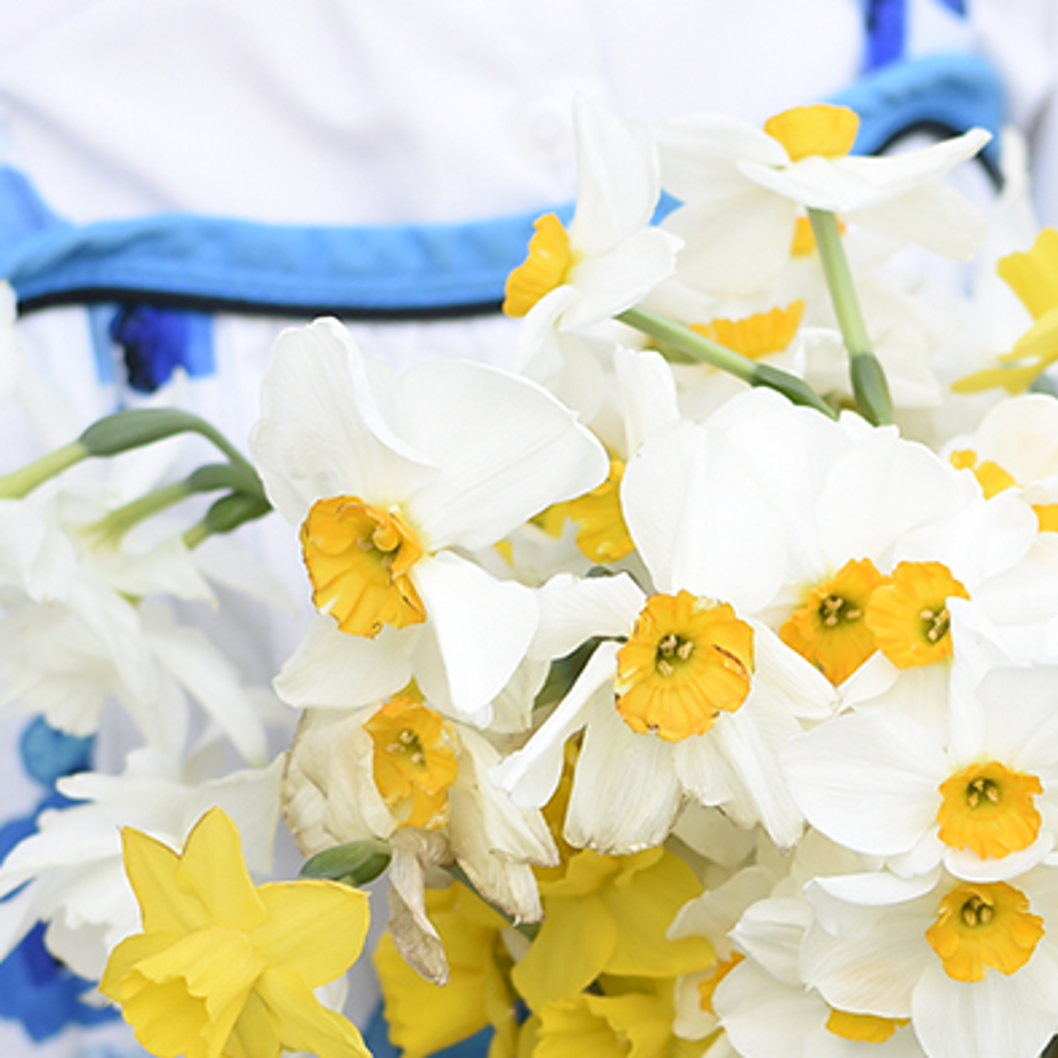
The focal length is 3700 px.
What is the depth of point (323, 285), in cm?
68.4
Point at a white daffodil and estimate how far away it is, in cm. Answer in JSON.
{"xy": [409, 516], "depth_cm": 56.7}
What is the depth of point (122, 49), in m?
0.696
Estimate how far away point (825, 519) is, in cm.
57.3
